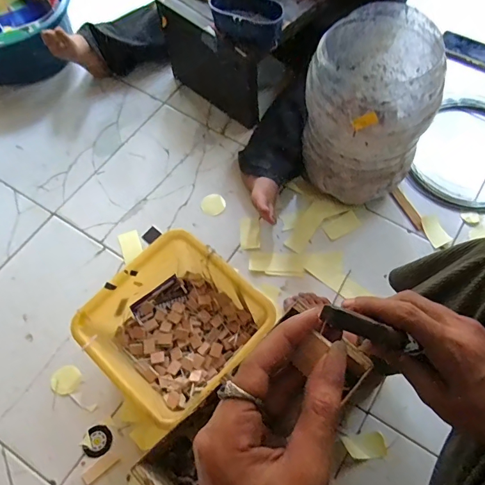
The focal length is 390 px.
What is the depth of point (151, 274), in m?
0.678
